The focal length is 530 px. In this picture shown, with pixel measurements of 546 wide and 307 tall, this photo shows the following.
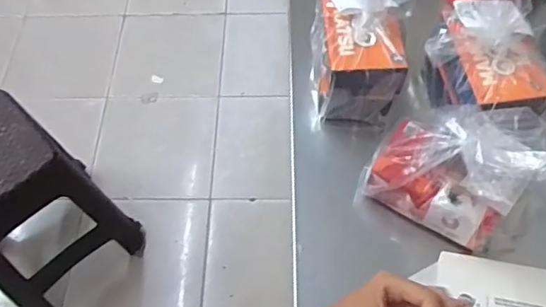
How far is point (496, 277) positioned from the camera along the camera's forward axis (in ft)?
2.361

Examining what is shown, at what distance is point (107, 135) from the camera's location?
5.744ft

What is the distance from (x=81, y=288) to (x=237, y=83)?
2.715ft

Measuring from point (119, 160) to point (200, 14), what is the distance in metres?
0.646

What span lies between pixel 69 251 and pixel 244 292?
19.23 inches

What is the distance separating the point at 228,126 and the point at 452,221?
1.167m

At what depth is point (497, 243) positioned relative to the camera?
71.5cm

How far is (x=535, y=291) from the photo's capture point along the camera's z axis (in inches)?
27.82

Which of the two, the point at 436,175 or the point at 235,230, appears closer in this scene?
the point at 436,175

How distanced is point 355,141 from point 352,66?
0.498 feet

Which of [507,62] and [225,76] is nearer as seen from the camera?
[507,62]

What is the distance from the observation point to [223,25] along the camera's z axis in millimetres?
1982

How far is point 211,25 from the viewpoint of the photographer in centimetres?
198.1

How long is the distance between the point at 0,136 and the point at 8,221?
19.0 centimetres

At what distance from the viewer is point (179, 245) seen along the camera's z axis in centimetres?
158.8

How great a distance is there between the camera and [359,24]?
786 millimetres

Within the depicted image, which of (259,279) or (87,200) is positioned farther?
(259,279)

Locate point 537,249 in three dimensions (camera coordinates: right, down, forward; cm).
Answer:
(49.6, 18.0, 99.7)

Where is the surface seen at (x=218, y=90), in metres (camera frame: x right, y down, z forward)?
(-0.189, -0.218, 1.834)

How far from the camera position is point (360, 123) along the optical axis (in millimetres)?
845

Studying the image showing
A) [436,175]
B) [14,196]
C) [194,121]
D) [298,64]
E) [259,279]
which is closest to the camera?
[436,175]

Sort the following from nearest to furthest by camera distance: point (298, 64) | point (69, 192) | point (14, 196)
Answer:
point (298, 64) < point (14, 196) < point (69, 192)

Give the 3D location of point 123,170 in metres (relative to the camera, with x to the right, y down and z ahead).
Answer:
(-0.491, 0.054, 1.746)
